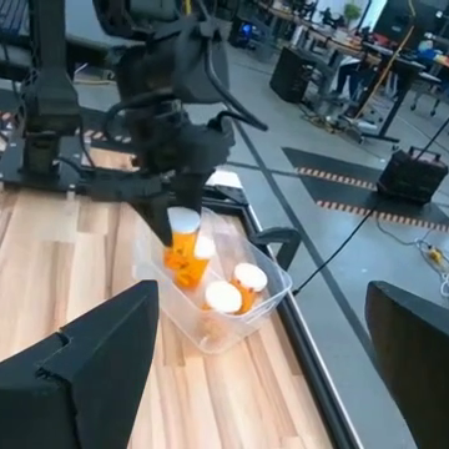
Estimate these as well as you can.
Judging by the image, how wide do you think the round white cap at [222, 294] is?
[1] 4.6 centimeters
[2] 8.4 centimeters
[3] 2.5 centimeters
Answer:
[1] 4.6 centimeters
